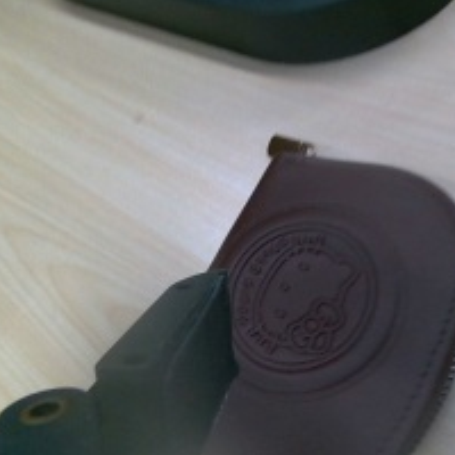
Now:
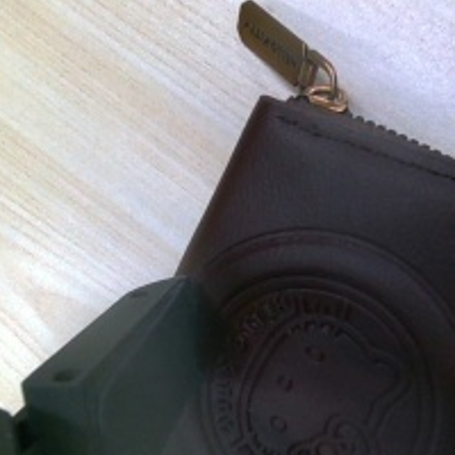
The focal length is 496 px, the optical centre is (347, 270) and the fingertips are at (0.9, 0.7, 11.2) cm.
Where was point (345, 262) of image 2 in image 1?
[321, 215]
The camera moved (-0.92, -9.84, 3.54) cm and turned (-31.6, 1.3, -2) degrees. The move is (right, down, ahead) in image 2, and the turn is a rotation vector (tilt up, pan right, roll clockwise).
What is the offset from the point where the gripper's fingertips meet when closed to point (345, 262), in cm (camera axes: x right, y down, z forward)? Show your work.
Same point in image 1: (321, 215)
Lens distortion: small
With the camera's turn undone = (321, 215) rotated by (31.6, -1.3, 2) degrees = (309, -118)
Disparity in y = -118 - 262 = -380 px
Pixels from centre = -118 - 270 = -388 px
Depth = (focal length * move down - pixels from centre * move ahead) / disparity = (496 * (-9.84) - (-388) * 3.54) / (-380) = (-4880.64 - (-1373.52)) / (-380) = -3507.12 / (-380) = 9.2 cm
Right of the camera = (x - centre x) * depth / focal length = (345 - 347) * 9.2 / 496 = 0.0 cm
Down from the camera = (y - centre y) * depth / focal length = (262 - 270) * 9.2 / 496 = -0.1 cm
From the fingertips = (right, down, depth) - fingertips = (0.0, -0.1, 9.2) - (0.9, 0.7, 11.2) = (-0.9, -0.8, -2.0) cm
Would closing now pinch that exact spot? maybe
